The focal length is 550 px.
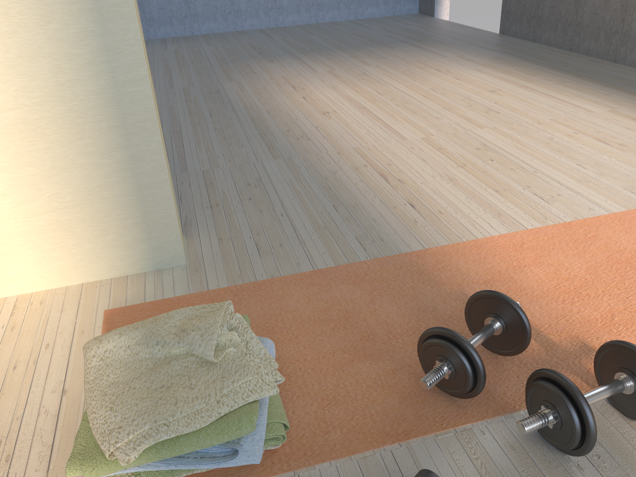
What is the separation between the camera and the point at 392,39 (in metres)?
5.41

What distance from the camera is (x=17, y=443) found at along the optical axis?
1211 millimetres

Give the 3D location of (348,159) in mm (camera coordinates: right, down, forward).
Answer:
(143, -377, 2619)

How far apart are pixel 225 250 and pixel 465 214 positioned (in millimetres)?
890

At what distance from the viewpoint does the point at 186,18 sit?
20.7 feet

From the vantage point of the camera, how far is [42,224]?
5.44 ft

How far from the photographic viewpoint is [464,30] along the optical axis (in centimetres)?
563

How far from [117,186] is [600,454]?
1427 mm

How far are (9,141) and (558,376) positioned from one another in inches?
59.0

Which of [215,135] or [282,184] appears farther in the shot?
[215,135]

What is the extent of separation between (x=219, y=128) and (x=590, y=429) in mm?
2594

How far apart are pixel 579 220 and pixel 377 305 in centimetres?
89

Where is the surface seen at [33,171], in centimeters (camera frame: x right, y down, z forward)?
(-82, -19, 158)

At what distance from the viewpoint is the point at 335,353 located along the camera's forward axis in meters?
1.41

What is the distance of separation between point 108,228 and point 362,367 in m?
0.91

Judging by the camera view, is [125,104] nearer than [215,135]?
Yes

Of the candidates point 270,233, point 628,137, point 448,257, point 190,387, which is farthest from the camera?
point 628,137

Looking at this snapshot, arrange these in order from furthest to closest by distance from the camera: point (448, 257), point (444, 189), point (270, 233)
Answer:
point (444, 189)
point (270, 233)
point (448, 257)

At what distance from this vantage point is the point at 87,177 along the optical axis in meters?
1.63

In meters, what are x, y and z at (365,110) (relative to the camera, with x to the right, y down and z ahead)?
(0.29, -0.77, 3.31)

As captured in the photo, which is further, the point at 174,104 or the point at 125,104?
the point at 174,104

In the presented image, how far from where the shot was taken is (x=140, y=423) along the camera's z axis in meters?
1.02

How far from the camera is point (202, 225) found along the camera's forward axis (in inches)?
82.5
